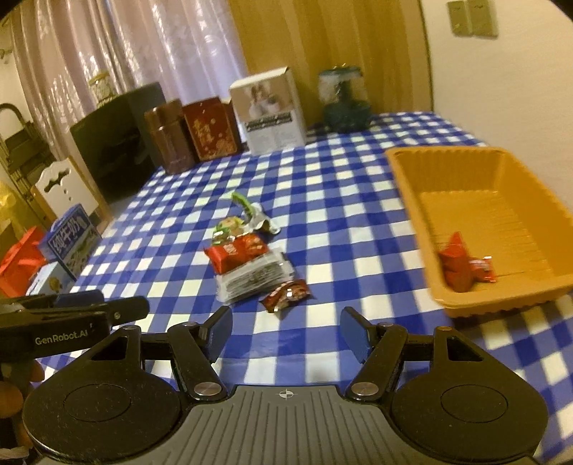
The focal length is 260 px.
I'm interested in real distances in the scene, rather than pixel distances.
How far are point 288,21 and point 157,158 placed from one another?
62.0 cm

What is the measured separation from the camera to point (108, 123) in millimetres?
721

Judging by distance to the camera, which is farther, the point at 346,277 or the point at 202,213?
the point at 202,213

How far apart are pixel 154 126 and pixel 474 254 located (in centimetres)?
71.9

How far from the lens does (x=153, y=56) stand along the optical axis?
1164 millimetres

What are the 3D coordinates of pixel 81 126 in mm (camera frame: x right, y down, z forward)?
(-753, -451, 709)

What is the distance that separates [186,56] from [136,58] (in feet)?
1.114

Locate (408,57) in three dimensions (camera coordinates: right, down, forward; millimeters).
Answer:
(341, -523, 538)

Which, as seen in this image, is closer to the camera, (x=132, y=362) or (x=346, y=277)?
(x=132, y=362)

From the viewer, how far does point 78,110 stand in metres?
1.268

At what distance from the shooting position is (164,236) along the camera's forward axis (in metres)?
0.439

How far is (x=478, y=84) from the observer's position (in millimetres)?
380

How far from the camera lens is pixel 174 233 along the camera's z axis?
439mm

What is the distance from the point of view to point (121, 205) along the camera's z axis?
0.951 meters

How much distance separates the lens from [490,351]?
0.556 feet

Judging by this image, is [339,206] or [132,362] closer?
[132,362]

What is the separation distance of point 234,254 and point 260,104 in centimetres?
38.8

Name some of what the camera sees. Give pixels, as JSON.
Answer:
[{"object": "orange basket", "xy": [412, 186]}]
